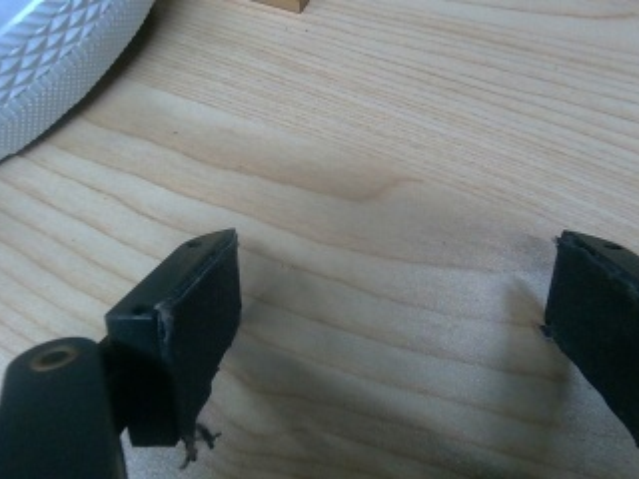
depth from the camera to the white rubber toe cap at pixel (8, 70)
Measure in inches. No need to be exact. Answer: about 5 in
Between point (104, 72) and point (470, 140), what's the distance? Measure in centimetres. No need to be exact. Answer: about 11 cm
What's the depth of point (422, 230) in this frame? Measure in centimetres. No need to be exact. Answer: about 11 cm
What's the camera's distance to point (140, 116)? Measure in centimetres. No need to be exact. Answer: about 14 cm
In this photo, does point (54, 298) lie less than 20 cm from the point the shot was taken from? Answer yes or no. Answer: yes
